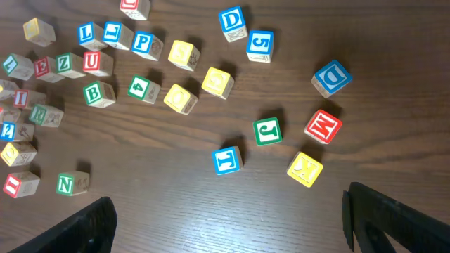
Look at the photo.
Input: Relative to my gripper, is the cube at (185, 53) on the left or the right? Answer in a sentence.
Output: To center on the cube at (185, 53), the arm must translate left.
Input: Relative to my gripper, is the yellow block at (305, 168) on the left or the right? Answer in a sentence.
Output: To center on the yellow block at (305, 168), the arm must translate right.
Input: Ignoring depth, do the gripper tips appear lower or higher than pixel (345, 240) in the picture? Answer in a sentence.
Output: The gripper tips are higher in the picture.
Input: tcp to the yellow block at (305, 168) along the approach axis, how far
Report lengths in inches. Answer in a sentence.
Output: Depth-wise, along the approach, the yellow block at (305, 168) lies in front of the fingers by 6 in.
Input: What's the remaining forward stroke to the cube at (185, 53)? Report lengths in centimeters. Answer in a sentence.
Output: The forward offset of the cube at (185, 53) from the gripper's fingertips along the gripper's pointing direction is 25 cm.
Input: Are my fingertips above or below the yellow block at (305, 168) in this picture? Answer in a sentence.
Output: In the picture, the fingertips are below the yellow block at (305, 168).
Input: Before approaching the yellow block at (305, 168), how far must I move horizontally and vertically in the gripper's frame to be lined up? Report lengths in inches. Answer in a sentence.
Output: Aligning the claw with the yellow block at (305, 168) in the end effector's frame takes 4 in to the right and 3 in down.
